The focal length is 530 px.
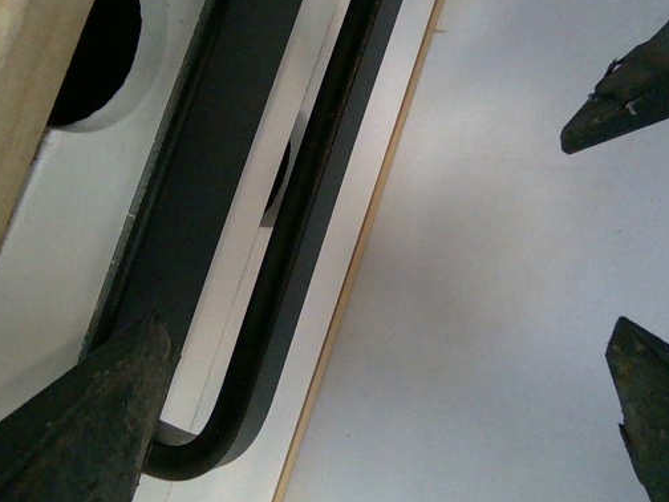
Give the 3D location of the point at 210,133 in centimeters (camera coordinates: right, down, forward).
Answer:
(-2.7, -2.6, 11.4)

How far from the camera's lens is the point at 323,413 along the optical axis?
269mm

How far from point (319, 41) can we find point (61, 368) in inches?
4.33

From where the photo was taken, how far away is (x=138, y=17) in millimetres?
99

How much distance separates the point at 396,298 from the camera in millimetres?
268

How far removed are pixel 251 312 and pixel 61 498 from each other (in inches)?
1.78

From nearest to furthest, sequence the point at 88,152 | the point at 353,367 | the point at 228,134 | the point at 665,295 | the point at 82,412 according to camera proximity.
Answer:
the point at 82,412 < the point at 88,152 < the point at 228,134 < the point at 665,295 < the point at 353,367

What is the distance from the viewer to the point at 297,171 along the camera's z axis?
0.106m

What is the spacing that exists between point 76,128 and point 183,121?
2.2 cm

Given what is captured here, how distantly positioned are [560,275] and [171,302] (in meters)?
0.189

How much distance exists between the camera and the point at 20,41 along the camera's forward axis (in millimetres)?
72

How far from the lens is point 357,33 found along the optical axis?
0.108 m

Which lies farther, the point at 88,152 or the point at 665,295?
the point at 665,295

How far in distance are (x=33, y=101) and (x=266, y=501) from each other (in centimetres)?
22.0

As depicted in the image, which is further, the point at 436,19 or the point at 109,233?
the point at 436,19

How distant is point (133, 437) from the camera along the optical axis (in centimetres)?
8.7

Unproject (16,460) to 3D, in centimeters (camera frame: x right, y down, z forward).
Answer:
(-3.8, 2.5, 6.4)

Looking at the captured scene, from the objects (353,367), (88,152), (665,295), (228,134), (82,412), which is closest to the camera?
(82,412)

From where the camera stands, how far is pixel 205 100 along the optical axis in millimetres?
111

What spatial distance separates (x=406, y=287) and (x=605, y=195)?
10.2 cm

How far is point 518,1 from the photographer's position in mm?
275

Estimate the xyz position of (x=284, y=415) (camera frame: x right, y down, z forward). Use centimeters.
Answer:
(-2.3, 7.4, 24.2)

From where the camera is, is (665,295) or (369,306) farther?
(369,306)
